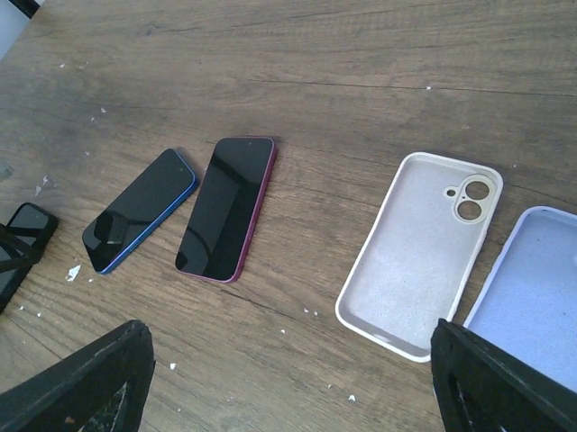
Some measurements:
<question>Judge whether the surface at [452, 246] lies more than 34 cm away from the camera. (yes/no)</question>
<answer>no</answer>
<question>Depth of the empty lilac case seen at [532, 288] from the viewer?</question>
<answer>22.8 cm</answer>
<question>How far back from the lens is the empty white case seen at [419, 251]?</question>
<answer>26.2 cm</answer>
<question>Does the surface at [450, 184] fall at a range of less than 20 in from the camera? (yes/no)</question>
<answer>yes</answer>
